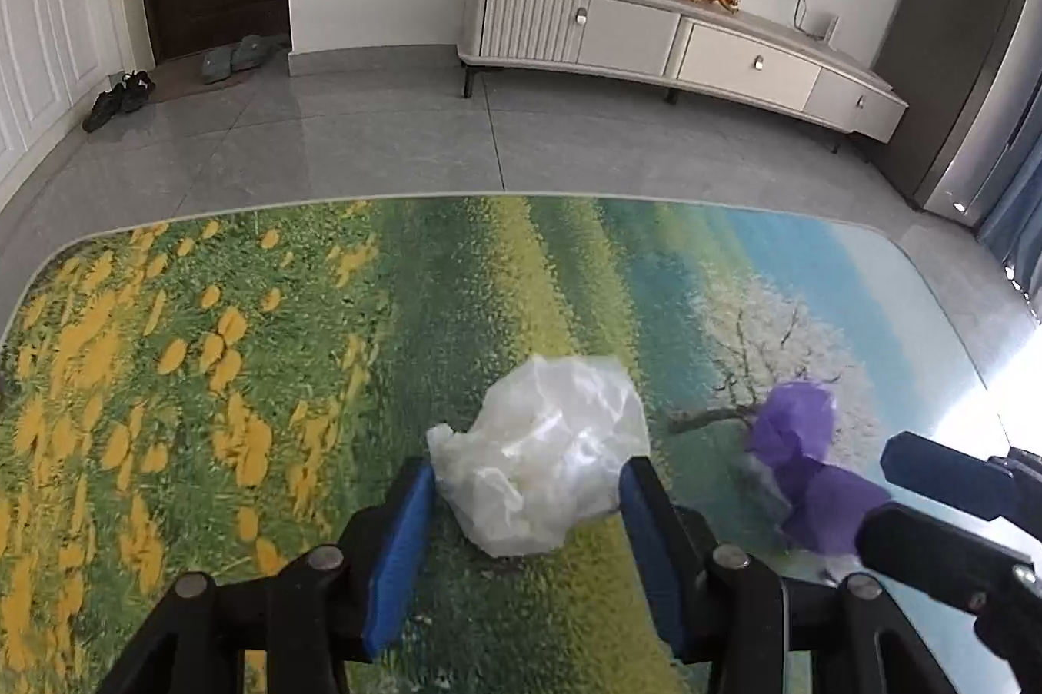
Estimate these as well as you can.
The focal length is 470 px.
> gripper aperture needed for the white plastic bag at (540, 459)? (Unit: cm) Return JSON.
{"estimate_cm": 6.2}
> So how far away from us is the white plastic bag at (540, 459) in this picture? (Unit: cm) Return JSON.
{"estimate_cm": 11.9}
